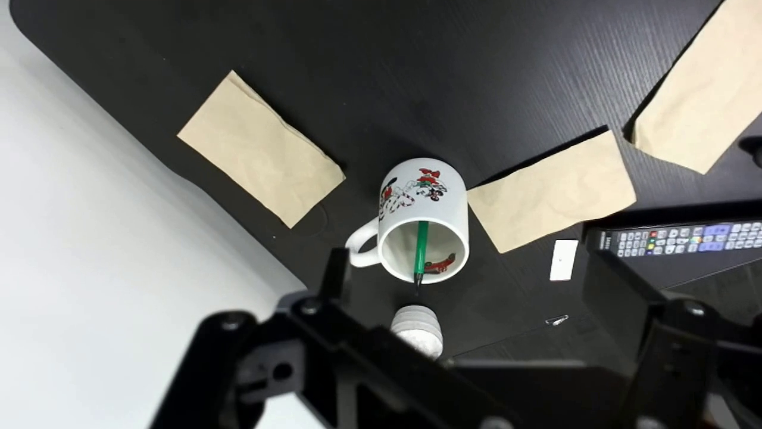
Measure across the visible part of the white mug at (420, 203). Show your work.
True size ≈ 13.5 cm
Endpoints: (399, 277), (433, 159)
Size in pixels = √((433 - 399)² + (277 - 159)²) = 123 px
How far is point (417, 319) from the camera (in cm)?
61.3
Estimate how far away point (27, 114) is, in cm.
46.6
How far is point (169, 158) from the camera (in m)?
0.507
